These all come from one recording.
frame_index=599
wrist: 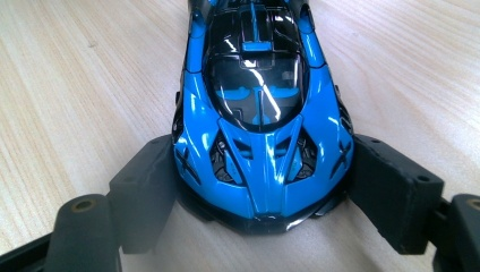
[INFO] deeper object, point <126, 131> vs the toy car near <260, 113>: Point <126, 131>.
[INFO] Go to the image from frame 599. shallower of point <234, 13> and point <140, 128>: Point <234, 13>.
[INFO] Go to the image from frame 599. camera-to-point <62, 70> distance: 5.5 inches.
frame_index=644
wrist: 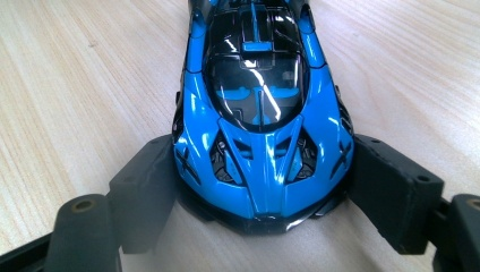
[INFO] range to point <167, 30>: 6.1 inches.
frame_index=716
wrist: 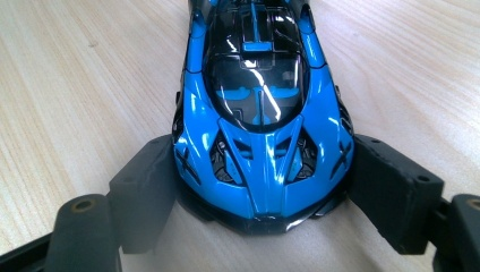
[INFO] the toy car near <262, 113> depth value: 3.3 inches.
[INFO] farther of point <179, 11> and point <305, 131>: Point <179, 11>.
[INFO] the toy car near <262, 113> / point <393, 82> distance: 3.6 inches.
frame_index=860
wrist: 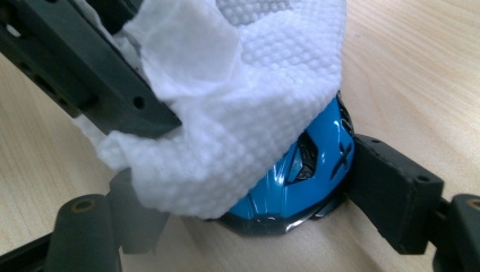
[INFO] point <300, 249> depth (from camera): 3.6 inches.
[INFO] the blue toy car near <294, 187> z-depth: 3.0 inches.
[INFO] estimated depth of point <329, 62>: 3.1 inches.
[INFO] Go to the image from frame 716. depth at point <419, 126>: 4.6 inches.
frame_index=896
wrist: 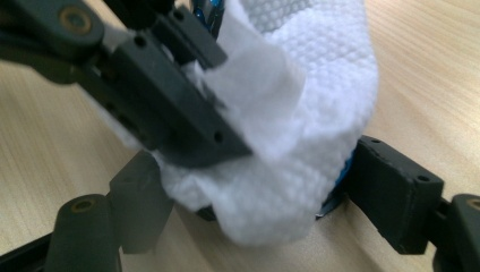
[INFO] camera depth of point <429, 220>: 2.4 inches.
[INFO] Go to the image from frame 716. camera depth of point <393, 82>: 5.2 inches.
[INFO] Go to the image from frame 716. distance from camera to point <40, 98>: 5.1 inches.
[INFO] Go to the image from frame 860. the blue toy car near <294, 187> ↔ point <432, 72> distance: 4.7 inches.
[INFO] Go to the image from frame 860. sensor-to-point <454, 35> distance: 5.9 inches.
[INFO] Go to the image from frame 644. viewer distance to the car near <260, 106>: 3.3 inches.
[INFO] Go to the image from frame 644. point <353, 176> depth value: 3.3 inches.
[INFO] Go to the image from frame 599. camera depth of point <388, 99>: 5.0 inches.
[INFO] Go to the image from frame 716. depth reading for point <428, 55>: 5.6 inches.
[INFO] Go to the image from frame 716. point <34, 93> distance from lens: 5.2 inches.
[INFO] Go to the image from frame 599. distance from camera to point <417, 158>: 4.3 inches.
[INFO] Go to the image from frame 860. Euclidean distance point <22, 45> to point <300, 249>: 4.0 inches.
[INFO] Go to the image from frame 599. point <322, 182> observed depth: 3.0 inches.
